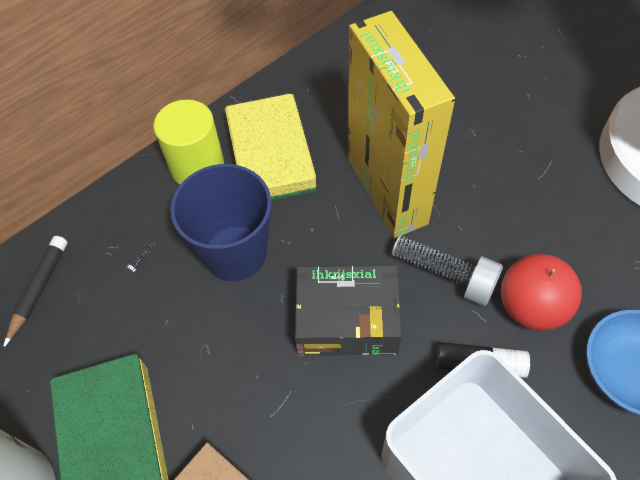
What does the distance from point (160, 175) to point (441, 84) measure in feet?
0.989

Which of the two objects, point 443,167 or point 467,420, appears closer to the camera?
point 467,420

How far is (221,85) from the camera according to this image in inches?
42.01

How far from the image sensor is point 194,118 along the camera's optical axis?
59.2cm

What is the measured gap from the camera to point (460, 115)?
66.9 centimetres

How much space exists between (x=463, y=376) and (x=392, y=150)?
0.591 ft

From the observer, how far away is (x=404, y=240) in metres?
0.570

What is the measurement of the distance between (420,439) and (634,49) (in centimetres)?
47.9

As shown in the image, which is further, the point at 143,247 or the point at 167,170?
the point at 167,170

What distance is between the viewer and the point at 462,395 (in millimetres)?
525

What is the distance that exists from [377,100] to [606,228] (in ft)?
0.831

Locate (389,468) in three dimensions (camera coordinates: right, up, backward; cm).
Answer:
(5.1, -16.6, -48.5)

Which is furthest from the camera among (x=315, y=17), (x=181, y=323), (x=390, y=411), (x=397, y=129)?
(x=315, y=17)

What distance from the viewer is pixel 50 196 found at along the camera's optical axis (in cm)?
96.5

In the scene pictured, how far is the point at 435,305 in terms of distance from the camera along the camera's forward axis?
568 mm

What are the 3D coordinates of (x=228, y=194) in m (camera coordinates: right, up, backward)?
(-0.079, 0.039, -0.573)

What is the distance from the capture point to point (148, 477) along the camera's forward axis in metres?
0.475
